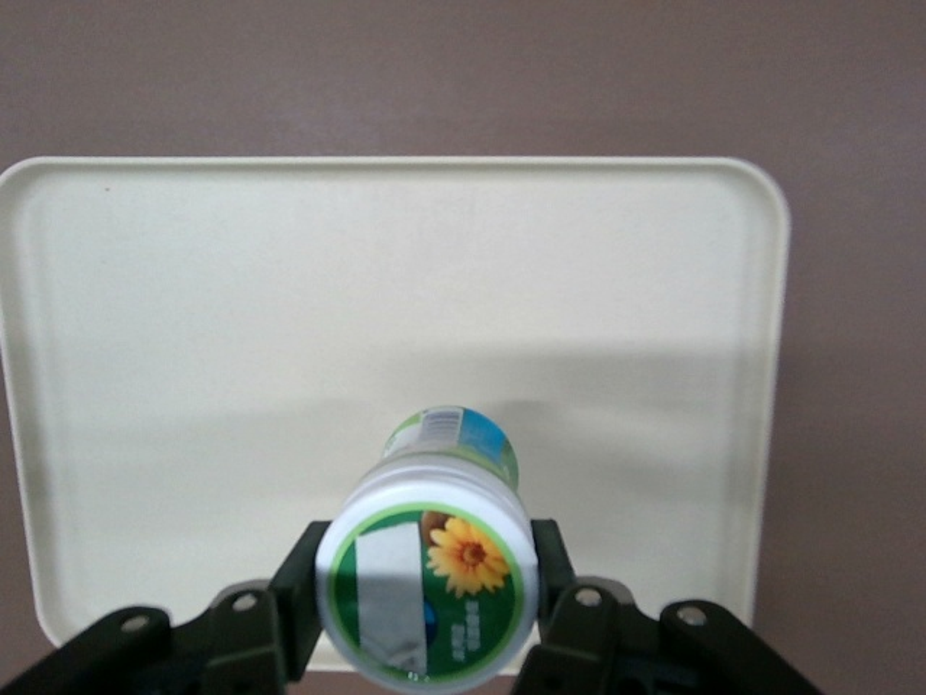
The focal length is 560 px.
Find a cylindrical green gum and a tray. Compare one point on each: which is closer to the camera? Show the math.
Cylindrical green gum: pixel (428, 587), depth ≈ 12.9 cm
Tray: pixel (175, 319), depth ≈ 28.2 cm
Comparison: 12.9 < 28.2
Closer: cylindrical green gum
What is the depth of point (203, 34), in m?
0.26
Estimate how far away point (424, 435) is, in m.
0.18
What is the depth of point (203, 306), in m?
0.28
